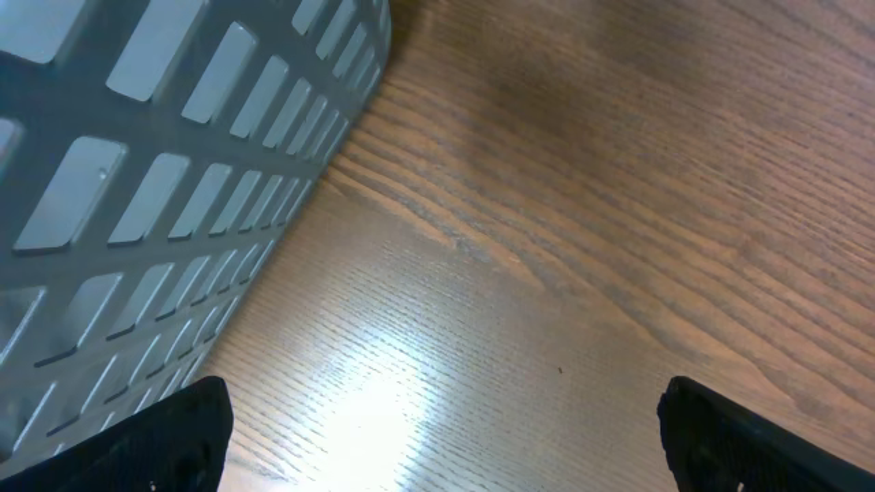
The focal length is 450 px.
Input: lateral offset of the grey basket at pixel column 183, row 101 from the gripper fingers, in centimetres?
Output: 6.0 centimetres to the left or so.
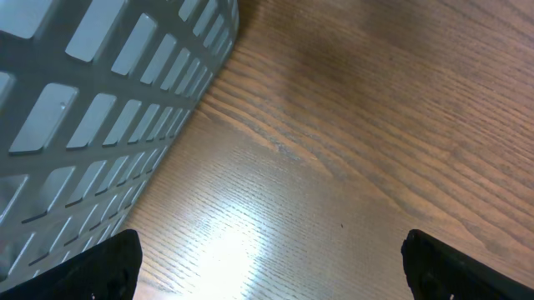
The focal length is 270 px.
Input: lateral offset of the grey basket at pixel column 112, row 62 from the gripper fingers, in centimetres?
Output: 6.0 centimetres to the left or so.
